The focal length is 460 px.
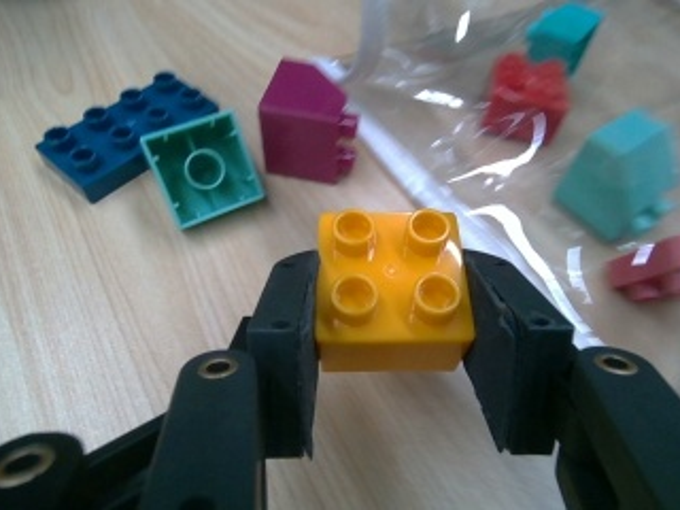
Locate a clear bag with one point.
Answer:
(496,160)

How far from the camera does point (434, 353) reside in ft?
0.30

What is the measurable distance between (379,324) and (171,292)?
3.47 inches

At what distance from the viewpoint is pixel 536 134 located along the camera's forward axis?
0.639 feet

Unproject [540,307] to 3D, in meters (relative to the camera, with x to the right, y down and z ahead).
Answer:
(0.033, 0.009, 0.075)

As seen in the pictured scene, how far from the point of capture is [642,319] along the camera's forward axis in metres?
0.15

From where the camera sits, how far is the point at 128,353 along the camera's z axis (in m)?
0.14

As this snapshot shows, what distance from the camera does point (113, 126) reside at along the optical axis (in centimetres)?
18.0

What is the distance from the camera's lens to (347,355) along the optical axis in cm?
9.0

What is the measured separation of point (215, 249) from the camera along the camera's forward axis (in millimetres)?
162

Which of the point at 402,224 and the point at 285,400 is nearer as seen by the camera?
the point at 285,400

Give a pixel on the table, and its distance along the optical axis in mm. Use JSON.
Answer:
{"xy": [30, 319], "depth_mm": 144}

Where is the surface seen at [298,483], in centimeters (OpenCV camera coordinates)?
(-1.1, 6.0, 12.0)

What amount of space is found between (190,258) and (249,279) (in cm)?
2.3

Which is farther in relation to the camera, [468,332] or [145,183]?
[145,183]

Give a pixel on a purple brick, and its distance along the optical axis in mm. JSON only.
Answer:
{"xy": [302, 120], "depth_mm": 161}

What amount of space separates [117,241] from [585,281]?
0.536 feet

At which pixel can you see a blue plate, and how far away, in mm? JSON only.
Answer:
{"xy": [120, 132], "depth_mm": 175}

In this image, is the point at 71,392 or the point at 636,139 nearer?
the point at 71,392

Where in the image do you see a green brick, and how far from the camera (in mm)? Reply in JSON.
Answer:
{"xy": [202, 168], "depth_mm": 161}

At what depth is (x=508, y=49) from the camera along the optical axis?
23.3 centimetres

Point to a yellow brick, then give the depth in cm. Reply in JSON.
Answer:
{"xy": [392, 290], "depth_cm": 9.4}

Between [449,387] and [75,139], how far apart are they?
16.0 cm
